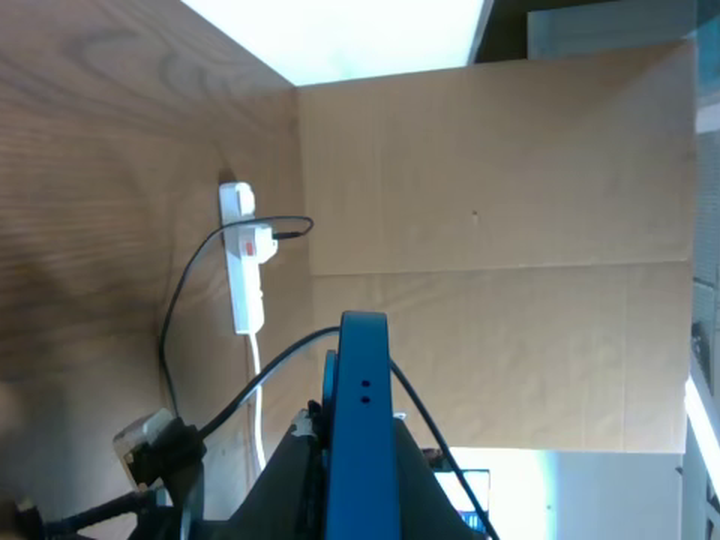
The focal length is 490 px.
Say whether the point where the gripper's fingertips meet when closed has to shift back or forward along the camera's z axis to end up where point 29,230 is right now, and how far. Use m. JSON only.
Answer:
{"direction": "forward", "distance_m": 0.237}

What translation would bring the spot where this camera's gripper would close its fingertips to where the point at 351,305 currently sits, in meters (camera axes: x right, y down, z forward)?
(-0.017, 0.044, 0.981)

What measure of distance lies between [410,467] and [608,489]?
4250 millimetres

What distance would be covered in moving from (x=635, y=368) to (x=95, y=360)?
993 mm

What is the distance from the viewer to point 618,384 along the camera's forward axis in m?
1.009

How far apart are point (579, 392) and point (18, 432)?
998 mm

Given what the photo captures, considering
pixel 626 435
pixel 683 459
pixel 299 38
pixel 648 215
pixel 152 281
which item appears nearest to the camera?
pixel 152 281

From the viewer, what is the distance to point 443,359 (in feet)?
3.478

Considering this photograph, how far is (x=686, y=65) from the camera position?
0.880 meters

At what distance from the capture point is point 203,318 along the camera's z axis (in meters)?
0.579

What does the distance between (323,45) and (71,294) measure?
577 millimetres

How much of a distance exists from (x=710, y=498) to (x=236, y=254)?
3.901m

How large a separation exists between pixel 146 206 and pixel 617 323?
0.907 metres

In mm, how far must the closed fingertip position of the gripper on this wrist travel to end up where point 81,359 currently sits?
357

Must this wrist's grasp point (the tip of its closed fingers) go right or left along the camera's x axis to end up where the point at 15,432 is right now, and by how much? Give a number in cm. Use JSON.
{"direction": "left", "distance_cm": 22.4}

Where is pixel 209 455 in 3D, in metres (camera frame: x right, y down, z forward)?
(-0.180, 0.221, 0.577)

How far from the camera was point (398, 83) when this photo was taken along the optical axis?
38.48 inches

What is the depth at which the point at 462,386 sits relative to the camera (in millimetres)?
1062

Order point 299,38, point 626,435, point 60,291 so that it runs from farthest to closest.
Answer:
point 626,435 > point 299,38 > point 60,291

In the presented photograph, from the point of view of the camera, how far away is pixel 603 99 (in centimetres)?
91.5

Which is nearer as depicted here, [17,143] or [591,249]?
[17,143]

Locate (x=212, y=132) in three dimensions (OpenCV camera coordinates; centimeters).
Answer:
(-19.2, -17.8, 63.1)

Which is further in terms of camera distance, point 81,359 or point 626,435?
point 626,435

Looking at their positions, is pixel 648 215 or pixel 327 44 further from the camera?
pixel 648 215

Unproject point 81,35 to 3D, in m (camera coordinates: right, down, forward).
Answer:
(-0.228, -0.192, 0.393)

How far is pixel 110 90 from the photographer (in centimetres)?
42.6

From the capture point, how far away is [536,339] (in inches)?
40.14
